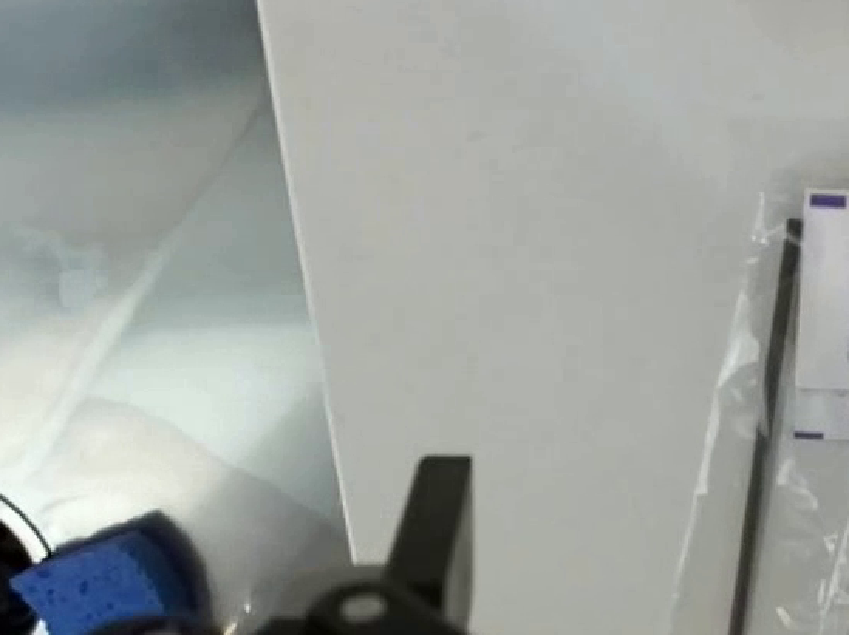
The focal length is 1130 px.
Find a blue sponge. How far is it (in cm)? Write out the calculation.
Position in the image: (110, 580)
Edges: (37, 615), (179, 562)
Span in pixels = √((179 - 37)² + (615 - 562)²) = 152 px
True span ≈ 7.1 cm
Depth = focal length · true span / span in pixels = 1130 · 7.1 / 152 = 52.8 cm
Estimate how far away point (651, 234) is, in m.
0.281
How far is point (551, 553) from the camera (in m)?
0.313
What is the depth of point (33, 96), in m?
0.478
